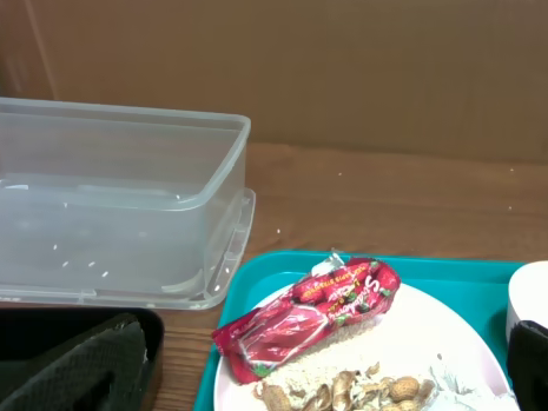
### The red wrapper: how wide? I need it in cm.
Looks like 4.3 cm.

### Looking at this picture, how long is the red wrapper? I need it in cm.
It's about 13.3 cm long.

